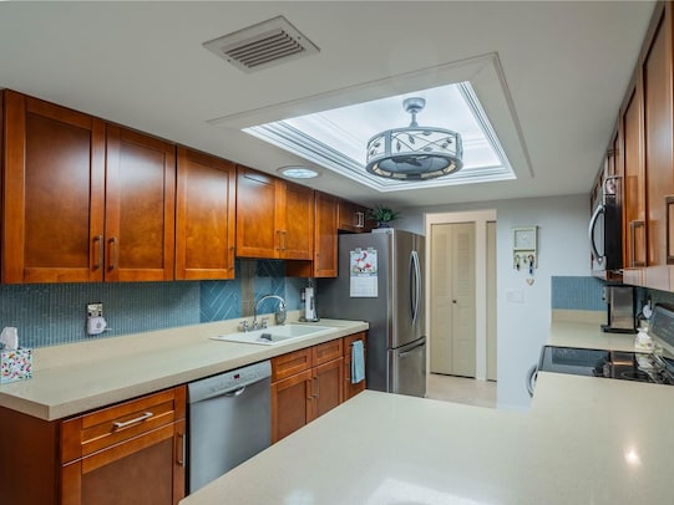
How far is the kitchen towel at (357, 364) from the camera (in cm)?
326.4
